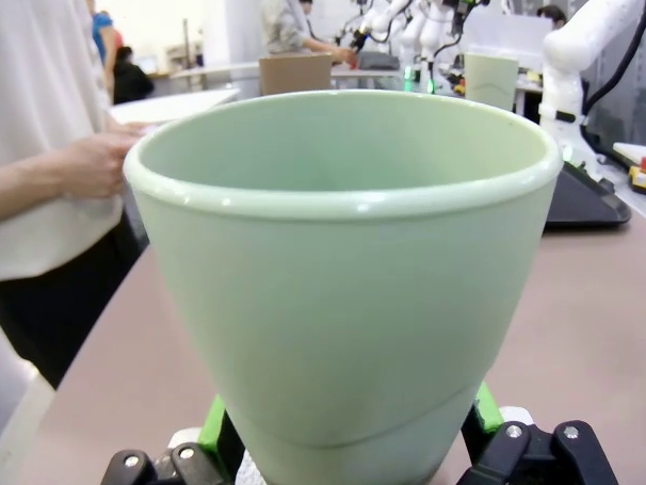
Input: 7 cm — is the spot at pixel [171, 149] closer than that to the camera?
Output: no
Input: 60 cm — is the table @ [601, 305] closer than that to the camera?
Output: yes
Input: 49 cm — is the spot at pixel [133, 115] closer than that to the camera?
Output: no
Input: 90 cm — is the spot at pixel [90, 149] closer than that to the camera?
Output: yes
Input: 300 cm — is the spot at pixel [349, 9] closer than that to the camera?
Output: no
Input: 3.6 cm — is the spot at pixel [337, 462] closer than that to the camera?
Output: no
